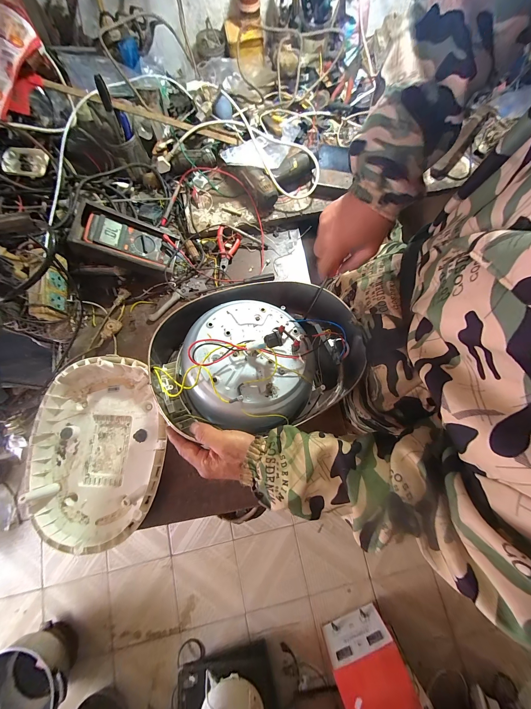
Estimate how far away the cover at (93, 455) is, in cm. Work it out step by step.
Opposite edges: (94, 356), (94, 554)
True size ≈ 38.5 cm
Apparent size = 554 − 356 = 198 px
Focal length ≈ 250 px
Depth = focal length × true size / apparent size = 250 × 38.5 / 198 = 48.6 cm
